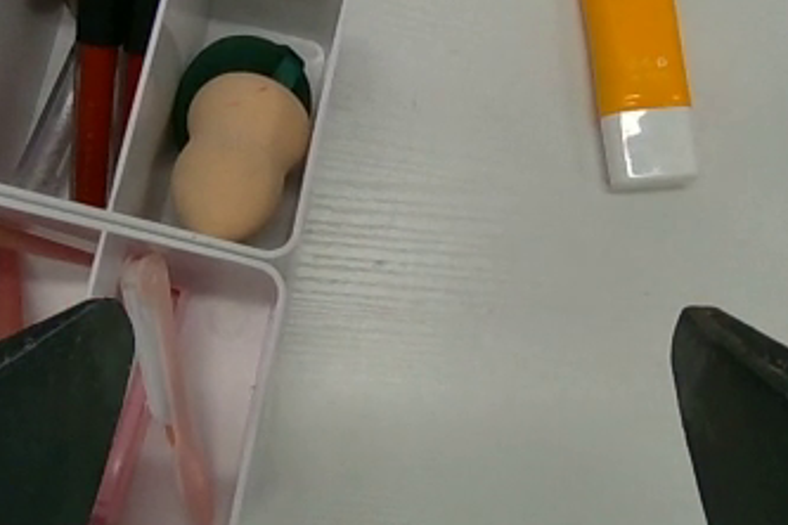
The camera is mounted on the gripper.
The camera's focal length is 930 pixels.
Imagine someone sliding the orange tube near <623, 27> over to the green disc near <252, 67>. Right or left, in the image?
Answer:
left
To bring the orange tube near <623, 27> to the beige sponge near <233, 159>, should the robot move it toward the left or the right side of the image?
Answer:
left
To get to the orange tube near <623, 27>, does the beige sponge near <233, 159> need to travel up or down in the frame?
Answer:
up
